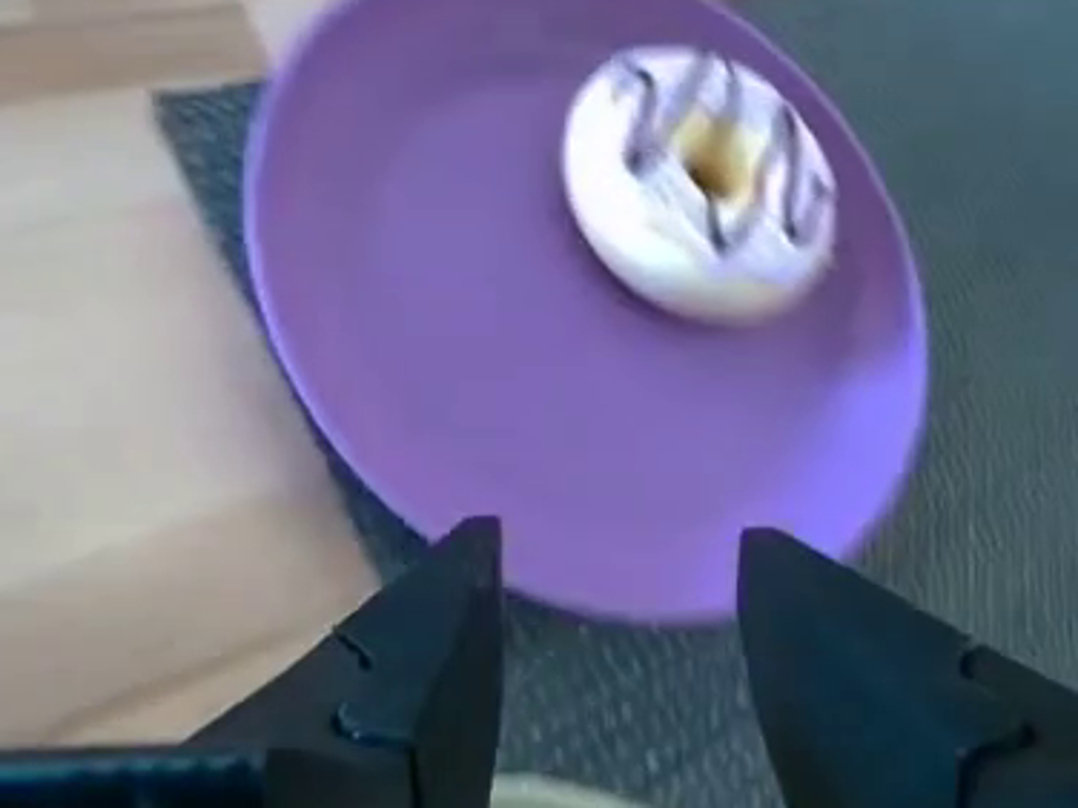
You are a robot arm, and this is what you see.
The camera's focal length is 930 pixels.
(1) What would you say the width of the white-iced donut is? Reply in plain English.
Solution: Just about 3 inches.
